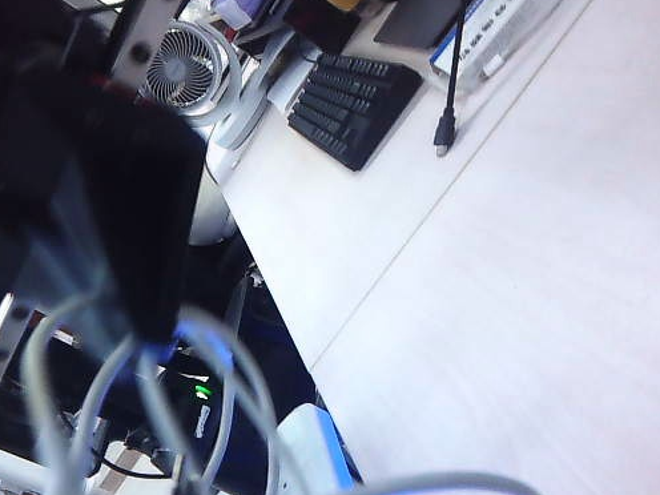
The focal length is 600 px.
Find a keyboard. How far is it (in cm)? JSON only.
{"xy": [353, 99], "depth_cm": 81.9}
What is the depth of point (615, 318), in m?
0.355
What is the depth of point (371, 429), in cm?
49.6
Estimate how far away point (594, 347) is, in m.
0.357
